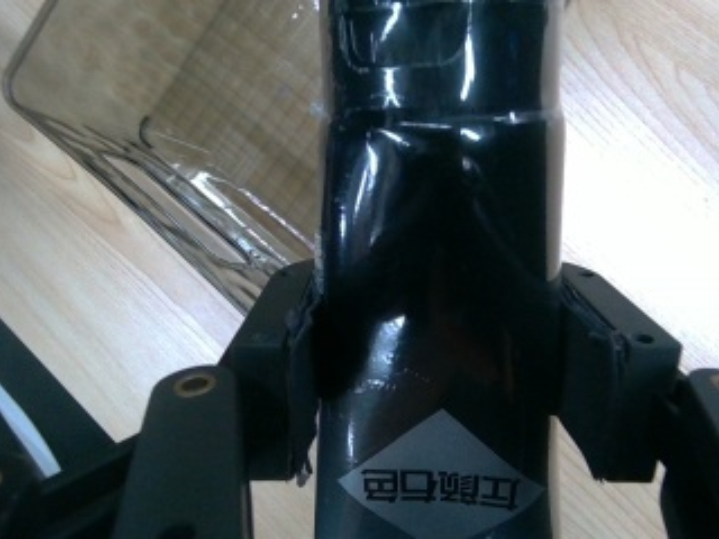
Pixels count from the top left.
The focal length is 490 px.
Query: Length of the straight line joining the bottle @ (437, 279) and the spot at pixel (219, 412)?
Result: 3.6 centimetres
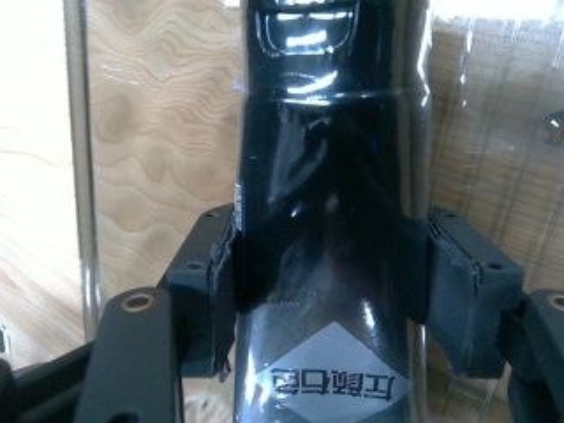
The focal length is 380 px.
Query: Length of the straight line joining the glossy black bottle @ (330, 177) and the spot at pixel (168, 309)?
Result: 3.8 centimetres
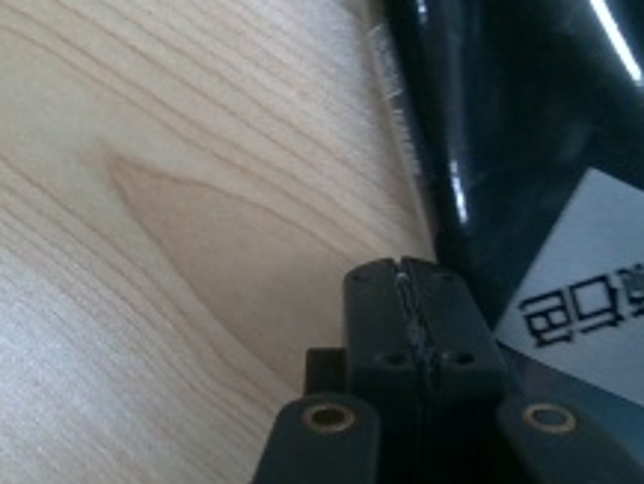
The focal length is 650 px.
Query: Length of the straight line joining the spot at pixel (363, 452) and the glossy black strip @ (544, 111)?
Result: 5.5 centimetres
